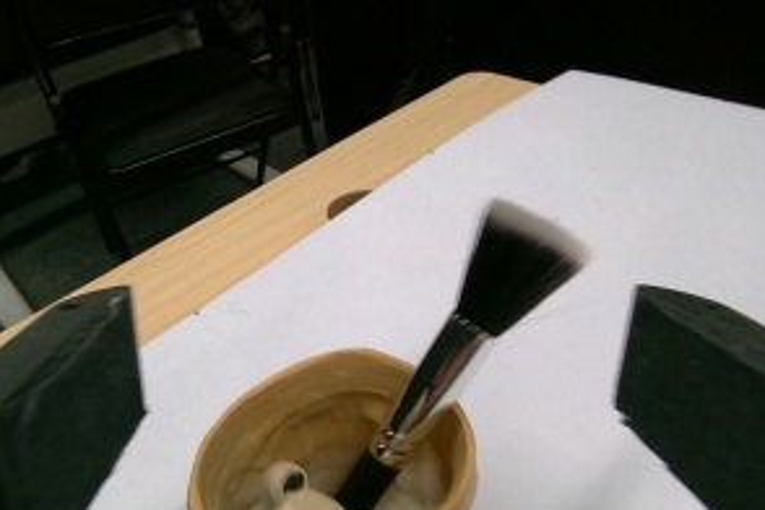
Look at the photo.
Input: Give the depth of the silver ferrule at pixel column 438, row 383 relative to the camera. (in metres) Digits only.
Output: 0.15
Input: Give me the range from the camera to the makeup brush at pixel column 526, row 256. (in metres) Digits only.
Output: 0.14
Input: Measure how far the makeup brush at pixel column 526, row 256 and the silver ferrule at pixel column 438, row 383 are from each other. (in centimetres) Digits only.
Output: 4
